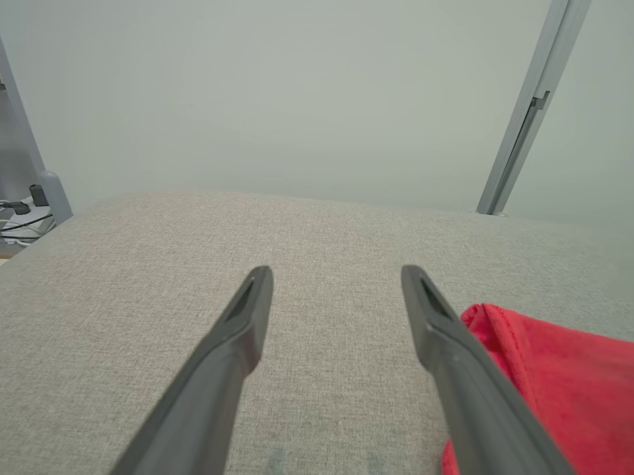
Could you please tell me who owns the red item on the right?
I'm sorry, but the photo can't show who owns it.

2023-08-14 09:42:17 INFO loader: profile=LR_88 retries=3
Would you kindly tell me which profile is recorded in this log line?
LR_88

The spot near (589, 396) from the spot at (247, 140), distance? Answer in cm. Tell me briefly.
66.9 centimetres or so.

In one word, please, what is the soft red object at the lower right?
Cloth

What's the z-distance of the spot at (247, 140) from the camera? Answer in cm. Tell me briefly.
Depth: 68.6 centimetres.

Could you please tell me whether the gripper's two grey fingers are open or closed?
They are open

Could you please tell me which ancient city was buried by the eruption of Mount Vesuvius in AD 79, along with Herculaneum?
Pompeii

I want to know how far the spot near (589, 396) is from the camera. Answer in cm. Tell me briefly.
Depth: 14.7 centimetres.

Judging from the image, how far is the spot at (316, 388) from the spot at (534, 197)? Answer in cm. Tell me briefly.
Roughly 74.9 centimetres in a straight line.

